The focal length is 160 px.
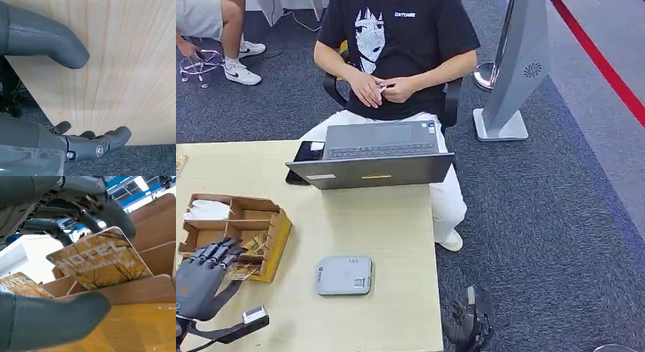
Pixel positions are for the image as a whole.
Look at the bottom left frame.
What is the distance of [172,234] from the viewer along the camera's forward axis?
6.60 inches

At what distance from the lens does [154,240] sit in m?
0.18

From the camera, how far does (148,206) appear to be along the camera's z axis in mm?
210

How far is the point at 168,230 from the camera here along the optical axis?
16.9 cm

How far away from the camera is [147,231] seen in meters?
0.18
